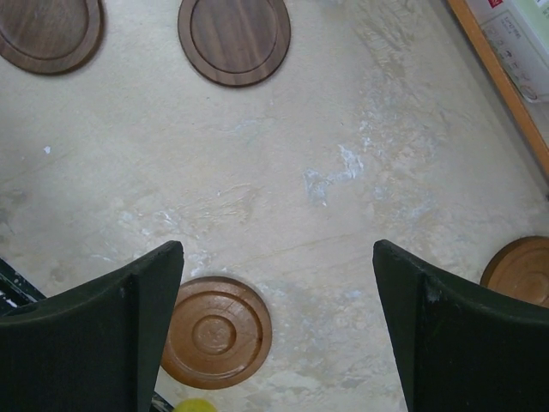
<question>I'd like the distance from the camera to point x=271, y=290. Report lengths in cm.</question>
<answer>about 31.7cm</answer>
<question>Using depth, how far is point x=521, y=307 from point x=237, y=40 (cm)?</question>
<answer>about 26.9cm</answer>
<question>Which has the larger distance to the camera, point x=237, y=40 or point x=461, y=160?</question>
<answer>point x=461, y=160</answer>
<question>Depth estimate for point x=521, y=307, please. Report lengths in cm.</question>
<answer>about 7.3cm</answer>
